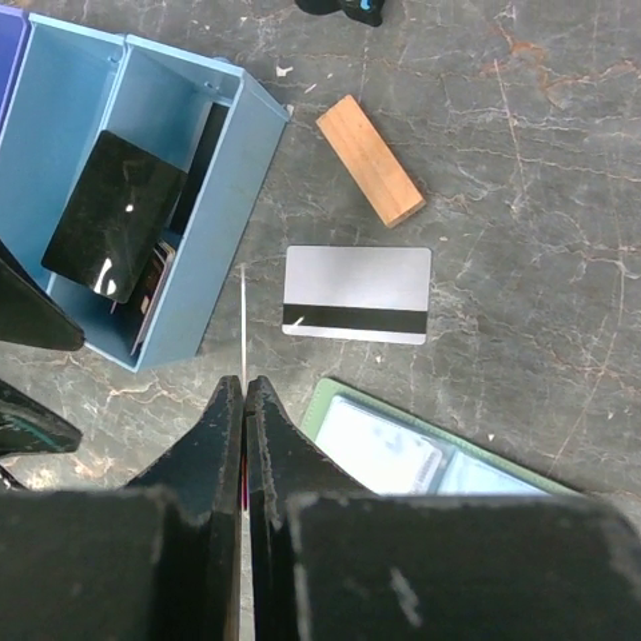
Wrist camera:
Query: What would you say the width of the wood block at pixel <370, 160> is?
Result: It measures about 2.5 cm.
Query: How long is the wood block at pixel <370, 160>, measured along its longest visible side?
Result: I'd put the wood block at pixel <370, 160> at 7.7 cm.
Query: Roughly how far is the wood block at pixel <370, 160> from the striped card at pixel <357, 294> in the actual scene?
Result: Around 7.5 cm.
